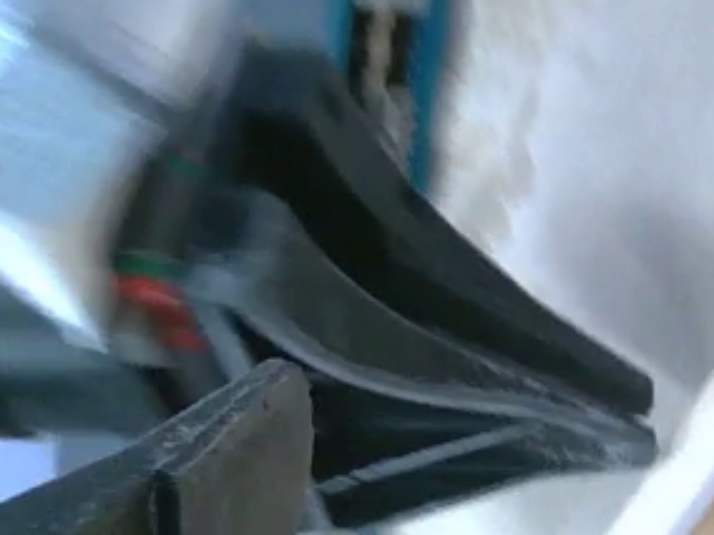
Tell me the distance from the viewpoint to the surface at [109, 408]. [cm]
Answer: Its depth is about 22.1 cm.
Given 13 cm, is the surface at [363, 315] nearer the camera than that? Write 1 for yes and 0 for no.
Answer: 0
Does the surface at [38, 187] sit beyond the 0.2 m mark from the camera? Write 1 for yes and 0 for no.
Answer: 0
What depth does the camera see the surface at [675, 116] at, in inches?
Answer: The surface at [675, 116] sits about 10.7 in away.
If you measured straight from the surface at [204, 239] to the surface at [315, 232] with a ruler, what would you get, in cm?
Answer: Approximately 4.1 cm.
